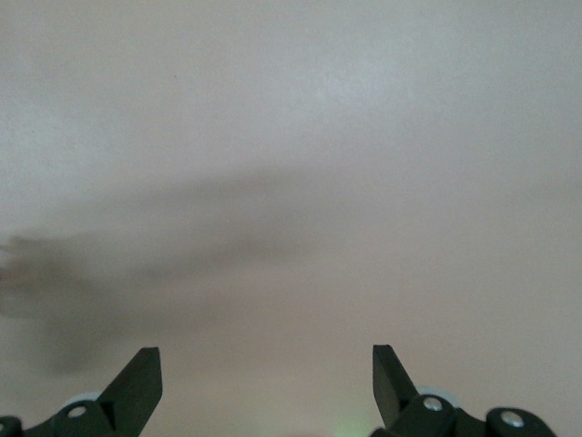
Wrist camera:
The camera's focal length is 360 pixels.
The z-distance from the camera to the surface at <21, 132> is 53.5 centimeters.
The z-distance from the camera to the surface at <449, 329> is 60.8 centimeters.
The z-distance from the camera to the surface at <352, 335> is 61.3 centimeters.
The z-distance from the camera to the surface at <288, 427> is 66.3 centimeters.
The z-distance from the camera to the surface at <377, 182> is 54.8 centimeters.
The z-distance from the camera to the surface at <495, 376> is 63.0 centimeters.
